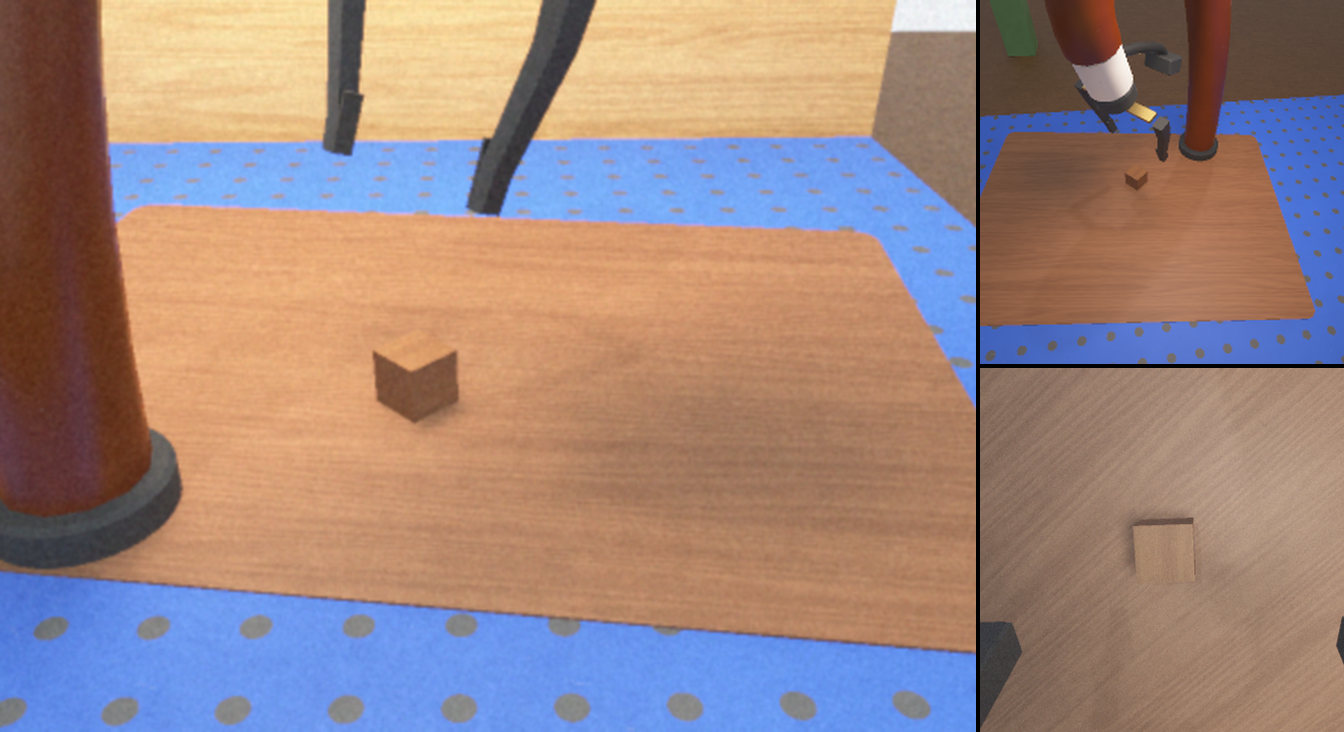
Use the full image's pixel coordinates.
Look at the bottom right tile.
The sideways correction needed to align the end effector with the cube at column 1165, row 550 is 1.3 cm left.
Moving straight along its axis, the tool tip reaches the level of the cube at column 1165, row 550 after 8.8 cm.
